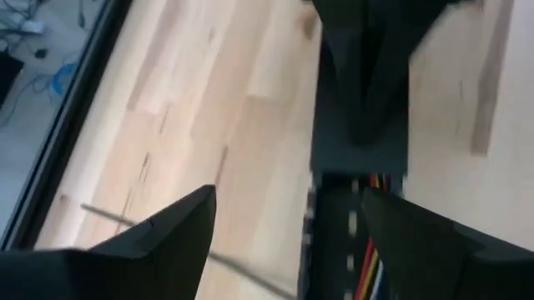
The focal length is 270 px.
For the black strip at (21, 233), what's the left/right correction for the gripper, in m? Left: 0.251 m
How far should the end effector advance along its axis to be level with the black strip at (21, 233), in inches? 4.7 in
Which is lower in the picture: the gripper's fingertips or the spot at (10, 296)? The spot at (10, 296)
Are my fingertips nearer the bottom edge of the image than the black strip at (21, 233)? No
